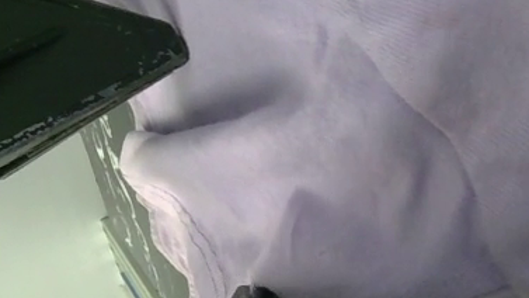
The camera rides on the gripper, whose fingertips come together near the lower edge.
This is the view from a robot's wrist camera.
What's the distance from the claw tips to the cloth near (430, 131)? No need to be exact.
0.07 meters.

